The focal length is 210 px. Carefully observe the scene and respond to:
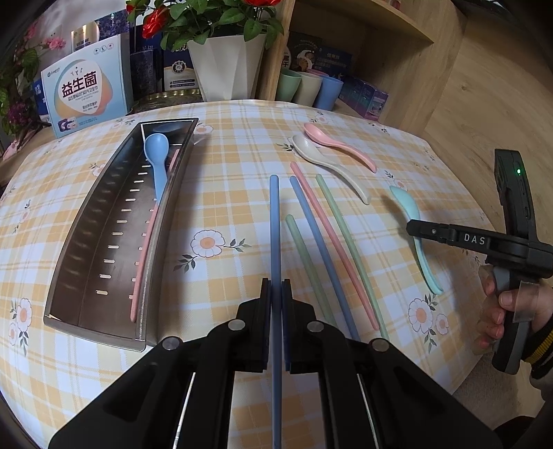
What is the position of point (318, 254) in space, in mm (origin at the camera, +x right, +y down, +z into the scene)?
(41, 23, 197)

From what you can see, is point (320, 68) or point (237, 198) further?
point (320, 68)

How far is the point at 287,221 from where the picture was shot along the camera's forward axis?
0.711 feet

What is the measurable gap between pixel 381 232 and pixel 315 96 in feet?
1.424

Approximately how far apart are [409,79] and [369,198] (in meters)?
0.519

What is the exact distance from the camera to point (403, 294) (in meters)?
0.184

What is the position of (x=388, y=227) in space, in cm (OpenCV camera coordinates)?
(14.2, -0.2, 24.1)

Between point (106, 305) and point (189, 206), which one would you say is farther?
point (189, 206)

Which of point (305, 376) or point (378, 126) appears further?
point (378, 126)

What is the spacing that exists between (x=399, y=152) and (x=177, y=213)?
473 mm

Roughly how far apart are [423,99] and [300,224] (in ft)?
2.036

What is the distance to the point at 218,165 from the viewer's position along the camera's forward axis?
0.841 feet

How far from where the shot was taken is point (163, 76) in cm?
46.9

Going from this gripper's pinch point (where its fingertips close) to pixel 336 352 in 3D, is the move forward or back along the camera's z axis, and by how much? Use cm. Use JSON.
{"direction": "back", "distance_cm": 6.8}

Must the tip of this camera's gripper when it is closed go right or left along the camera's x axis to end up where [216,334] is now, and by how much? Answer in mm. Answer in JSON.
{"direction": "left", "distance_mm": 21}

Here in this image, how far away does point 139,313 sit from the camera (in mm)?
100

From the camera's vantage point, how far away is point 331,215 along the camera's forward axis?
23.4cm

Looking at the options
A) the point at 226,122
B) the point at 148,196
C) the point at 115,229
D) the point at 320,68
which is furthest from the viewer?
the point at 320,68

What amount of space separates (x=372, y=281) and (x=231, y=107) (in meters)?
0.391

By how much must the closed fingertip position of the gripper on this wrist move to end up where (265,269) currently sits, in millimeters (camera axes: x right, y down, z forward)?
(-8, 0, 49)

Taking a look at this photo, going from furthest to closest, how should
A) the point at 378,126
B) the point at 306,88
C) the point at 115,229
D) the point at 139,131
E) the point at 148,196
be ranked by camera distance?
the point at 378,126, the point at 306,88, the point at 139,131, the point at 148,196, the point at 115,229

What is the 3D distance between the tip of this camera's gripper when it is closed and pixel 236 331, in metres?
0.061

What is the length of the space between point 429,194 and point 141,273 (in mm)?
452

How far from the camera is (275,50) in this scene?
310mm

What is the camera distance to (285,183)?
254 millimetres

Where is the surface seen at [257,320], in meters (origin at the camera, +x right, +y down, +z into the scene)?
(-0.007, 0.037, 0.081)

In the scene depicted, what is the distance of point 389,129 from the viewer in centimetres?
49.9
